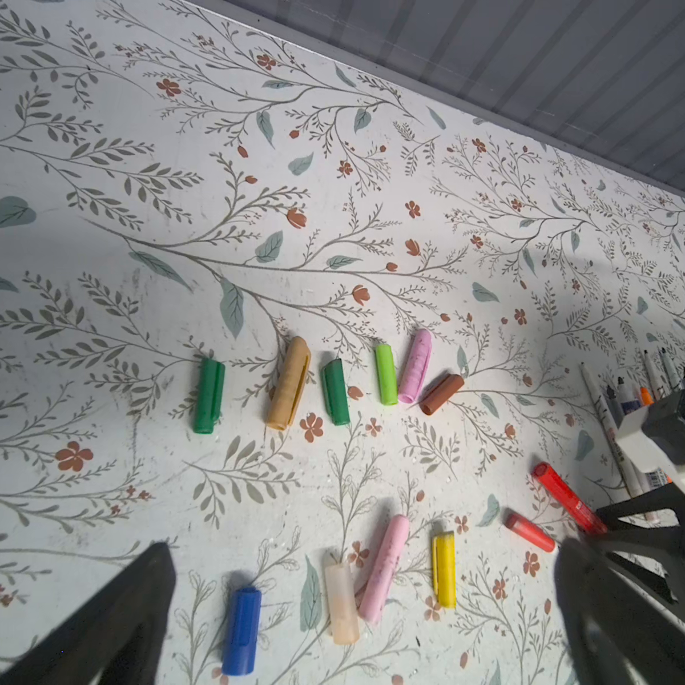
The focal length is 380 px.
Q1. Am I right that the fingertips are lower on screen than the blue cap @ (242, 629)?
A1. no

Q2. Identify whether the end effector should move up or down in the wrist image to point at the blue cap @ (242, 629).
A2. down

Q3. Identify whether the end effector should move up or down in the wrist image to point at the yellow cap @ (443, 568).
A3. down

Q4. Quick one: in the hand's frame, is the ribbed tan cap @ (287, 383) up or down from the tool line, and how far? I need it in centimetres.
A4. 4.3 centimeters down

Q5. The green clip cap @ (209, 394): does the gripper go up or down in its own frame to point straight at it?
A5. down

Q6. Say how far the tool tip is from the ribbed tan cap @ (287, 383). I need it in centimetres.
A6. 16.0 centimeters

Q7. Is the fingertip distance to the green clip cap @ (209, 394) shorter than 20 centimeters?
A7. yes

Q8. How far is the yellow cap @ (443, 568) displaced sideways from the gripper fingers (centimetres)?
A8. 5.6 centimeters right

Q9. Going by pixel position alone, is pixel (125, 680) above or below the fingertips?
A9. below

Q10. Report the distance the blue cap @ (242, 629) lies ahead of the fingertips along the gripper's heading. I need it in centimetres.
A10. 5.2 centimeters

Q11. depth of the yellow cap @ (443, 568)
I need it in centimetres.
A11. 25.3 centimeters

